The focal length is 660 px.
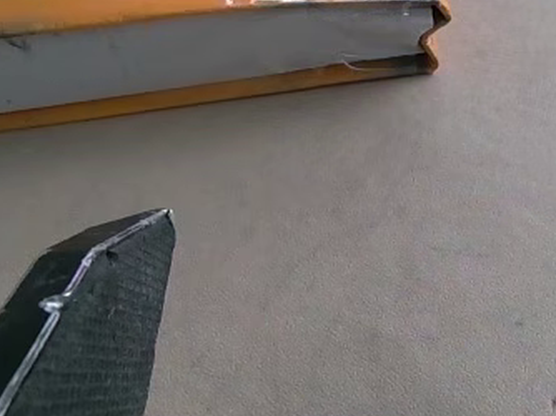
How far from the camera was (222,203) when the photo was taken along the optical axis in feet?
0.548

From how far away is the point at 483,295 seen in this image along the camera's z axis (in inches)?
5.50

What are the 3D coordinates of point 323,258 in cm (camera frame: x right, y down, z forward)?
(1.1, 1.1, 15.2)

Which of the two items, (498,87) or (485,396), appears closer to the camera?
(485,396)

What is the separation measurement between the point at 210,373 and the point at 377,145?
7.1 cm

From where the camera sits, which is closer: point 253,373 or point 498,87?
point 253,373

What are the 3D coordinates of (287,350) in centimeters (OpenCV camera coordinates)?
(0.2, 2.9, 13.9)

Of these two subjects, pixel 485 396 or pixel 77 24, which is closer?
pixel 485 396

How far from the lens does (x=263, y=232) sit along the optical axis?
0.159m

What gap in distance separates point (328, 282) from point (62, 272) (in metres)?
0.081

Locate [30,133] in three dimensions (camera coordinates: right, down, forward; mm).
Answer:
(-70, -21, 195)

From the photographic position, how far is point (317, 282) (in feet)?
0.487

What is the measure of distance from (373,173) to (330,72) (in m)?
0.039

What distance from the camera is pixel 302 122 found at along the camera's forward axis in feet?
0.594

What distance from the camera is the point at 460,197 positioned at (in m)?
0.157

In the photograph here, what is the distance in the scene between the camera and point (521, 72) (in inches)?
7.10

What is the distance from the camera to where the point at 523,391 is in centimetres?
12.6

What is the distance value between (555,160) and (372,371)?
0.072 metres

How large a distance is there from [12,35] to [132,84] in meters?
0.032

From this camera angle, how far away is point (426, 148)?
168mm

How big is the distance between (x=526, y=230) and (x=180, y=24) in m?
0.100
